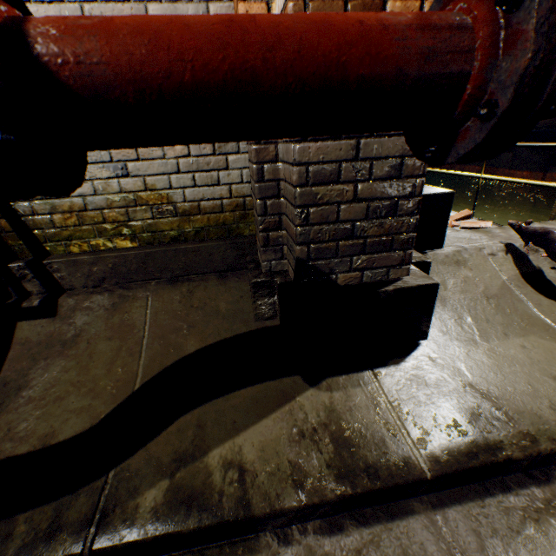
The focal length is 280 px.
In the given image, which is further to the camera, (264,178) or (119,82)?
(264,178)

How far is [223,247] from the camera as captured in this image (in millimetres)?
1960

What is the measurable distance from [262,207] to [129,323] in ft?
3.63

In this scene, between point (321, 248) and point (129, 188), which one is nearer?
point (321, 248)

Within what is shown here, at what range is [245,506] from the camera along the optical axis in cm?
102

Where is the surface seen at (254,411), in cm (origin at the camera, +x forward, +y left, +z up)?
(135, 11, -65)

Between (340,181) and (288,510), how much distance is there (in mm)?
1358

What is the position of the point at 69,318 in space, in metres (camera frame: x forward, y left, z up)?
(1.75, 1.31, -0.26)

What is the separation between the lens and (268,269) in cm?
175

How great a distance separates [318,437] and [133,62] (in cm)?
138

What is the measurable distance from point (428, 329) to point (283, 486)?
1.16 m

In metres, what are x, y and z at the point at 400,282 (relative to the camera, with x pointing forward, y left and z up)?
(1.53, -0.68, -0.03)

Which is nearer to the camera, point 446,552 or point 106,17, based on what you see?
point 106,17

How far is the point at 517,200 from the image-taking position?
13.0 m

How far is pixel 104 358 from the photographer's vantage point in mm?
1603

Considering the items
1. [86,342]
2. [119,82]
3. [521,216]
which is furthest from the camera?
[521,216]

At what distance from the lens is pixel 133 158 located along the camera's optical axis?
1.73 m

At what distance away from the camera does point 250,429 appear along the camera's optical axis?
4.19 feet

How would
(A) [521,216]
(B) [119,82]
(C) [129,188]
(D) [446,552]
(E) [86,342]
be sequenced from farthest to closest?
(A) [521,216]
(C) [129,188]
(E) [86,342]
(D) [446,552]
(B) [119,82]

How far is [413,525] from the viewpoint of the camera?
104cm

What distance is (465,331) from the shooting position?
68.0 inches

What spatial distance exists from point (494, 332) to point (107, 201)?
8.50 feet

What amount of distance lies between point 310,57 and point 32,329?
2100 millimetres
